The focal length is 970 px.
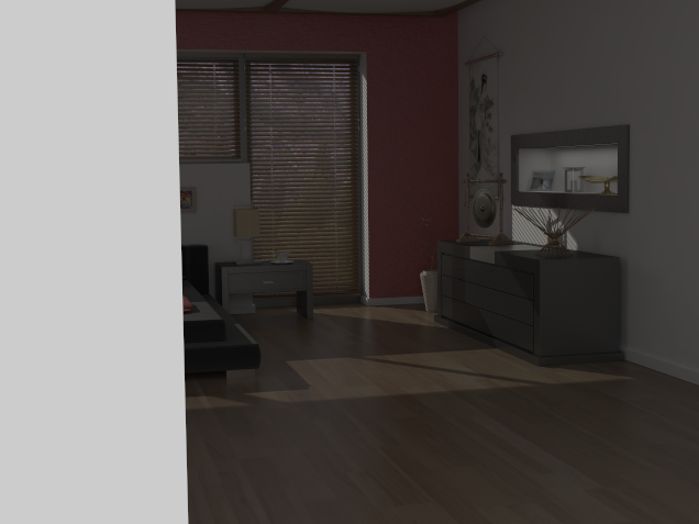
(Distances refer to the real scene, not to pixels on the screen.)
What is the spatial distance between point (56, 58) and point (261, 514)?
2.22 metres

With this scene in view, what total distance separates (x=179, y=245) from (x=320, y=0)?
584 cm

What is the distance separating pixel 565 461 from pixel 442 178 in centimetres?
468

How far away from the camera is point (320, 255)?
8207 millimetres

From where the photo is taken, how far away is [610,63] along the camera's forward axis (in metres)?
5.82

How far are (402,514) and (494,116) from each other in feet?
15.6

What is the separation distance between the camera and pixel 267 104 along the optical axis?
798 centimetres

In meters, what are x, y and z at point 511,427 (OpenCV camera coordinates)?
(0.71, 0.72, 4.28)

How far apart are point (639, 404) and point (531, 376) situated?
0.76 meters

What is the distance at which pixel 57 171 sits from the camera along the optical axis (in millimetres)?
1323

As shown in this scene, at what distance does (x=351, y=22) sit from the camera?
7.92 m

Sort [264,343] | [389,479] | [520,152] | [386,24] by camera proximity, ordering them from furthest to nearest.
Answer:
[386,24], [520,152], [264,343], [389,479]

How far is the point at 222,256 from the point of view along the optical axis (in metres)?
7.71

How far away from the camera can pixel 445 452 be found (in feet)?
12.9

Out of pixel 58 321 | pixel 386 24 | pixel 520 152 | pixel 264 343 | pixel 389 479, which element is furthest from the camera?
pixel 386 24

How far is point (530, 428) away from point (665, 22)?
242 centimetres

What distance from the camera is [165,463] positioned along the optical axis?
140 cm

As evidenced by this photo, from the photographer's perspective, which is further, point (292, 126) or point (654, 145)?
point (292, 126)

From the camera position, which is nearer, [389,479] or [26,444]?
[26,444]

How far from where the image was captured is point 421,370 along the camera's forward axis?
5511mm

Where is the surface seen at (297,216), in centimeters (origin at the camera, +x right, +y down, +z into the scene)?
(-44, -38, 814)

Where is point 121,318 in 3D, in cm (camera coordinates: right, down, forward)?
(-32, 8, 136)

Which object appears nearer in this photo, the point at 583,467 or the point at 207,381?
the point at 583,467
